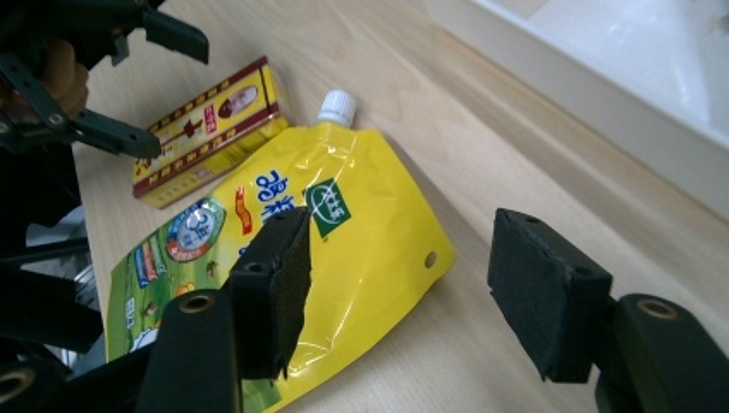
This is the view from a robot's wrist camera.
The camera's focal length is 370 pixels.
Q: Can the hand, opened 3.1 cm, get around the cap @ (337,109)? Answer in JSON.
A: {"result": true}
Q: Find the distance between the cap @ (337,109) and the camera. In cm, please. Answer in JSON.
A: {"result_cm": 21.5}
